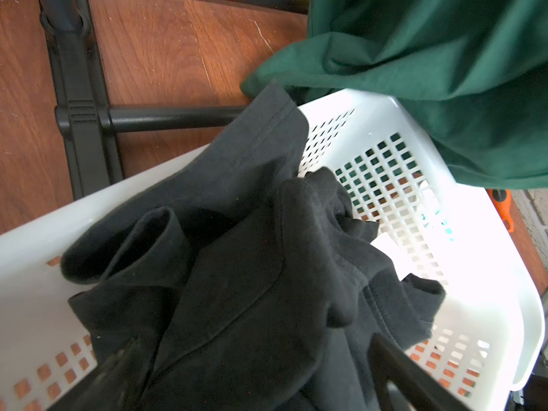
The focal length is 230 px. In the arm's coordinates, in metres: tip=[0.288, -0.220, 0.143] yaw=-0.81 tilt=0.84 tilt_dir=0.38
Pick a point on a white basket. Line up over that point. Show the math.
White basket: at (12, 343)
Spot straight below the gripper: (204, 312)
Gap right in the picture ≈ -0.101 m
Gap up in the picture ≈ -0.003 m
Picture right, in the arm's axes = (cos(yaw), sin(yaw)) = (cos(-0.81), sin(-0.81)) = (0.689, -0.724)
Picture up, in the arm's axes = (-sin(yaw), cos(yaw)) = (0.724, 0.689)
Move = gap right × picture right + gap up × picture up = -0.101 × (0.689, -0.724) + (-0.003) × (0.724, 0.689) = (-0.072, 0.071) m
Goal = tip + move = (0.288, -0.220) + (-0.072, 0.071) = (0.216, -0.149) m
Distance to move = √((-0.072)² + 0.071²) = 0.101 m
Lined up already (within 0.02 m)? 0.101 ≥ 0.02, so no
